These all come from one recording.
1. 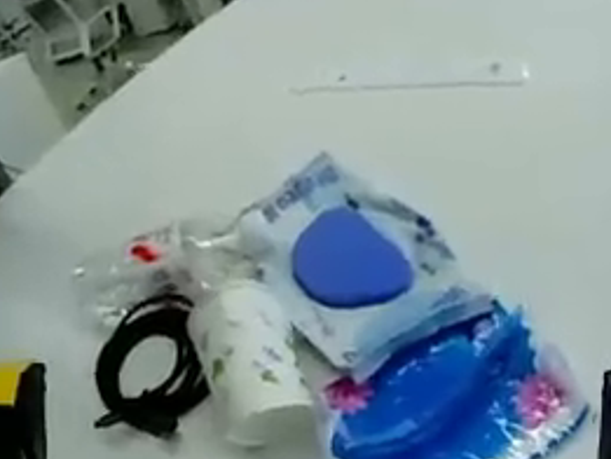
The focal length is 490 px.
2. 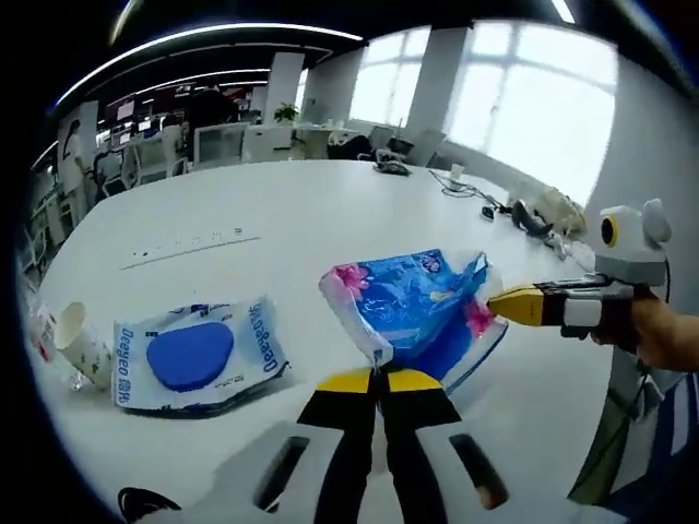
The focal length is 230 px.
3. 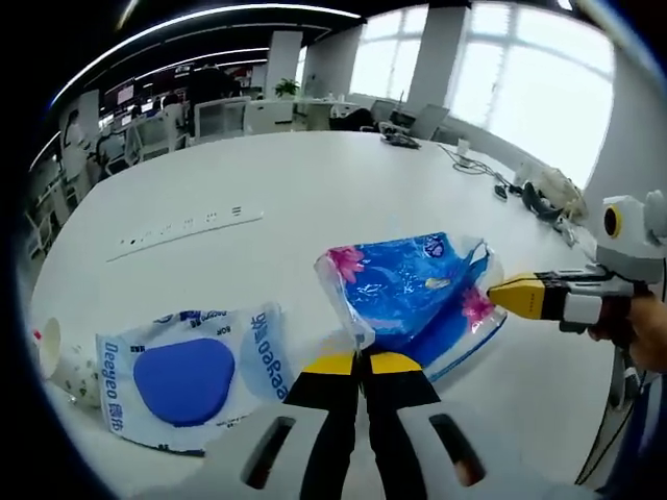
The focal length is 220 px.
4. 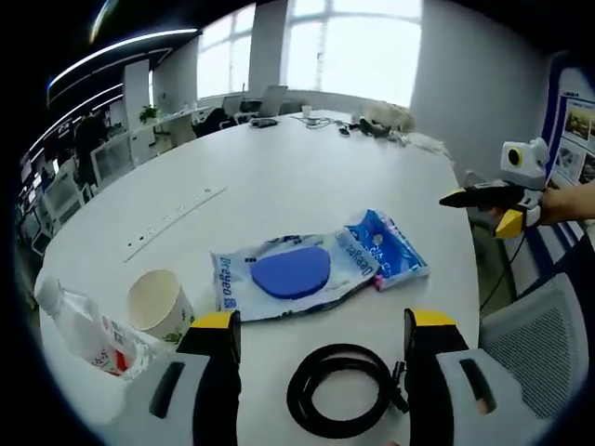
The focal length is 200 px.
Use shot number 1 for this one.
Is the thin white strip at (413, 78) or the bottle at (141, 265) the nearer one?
the bottle
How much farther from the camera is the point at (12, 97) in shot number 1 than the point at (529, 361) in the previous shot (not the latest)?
1.679 metres
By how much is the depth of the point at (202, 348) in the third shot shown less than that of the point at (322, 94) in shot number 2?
4.057 metres
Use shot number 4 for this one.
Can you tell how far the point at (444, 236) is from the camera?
0.356 metres
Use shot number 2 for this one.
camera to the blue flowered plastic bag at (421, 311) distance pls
0.136 metres
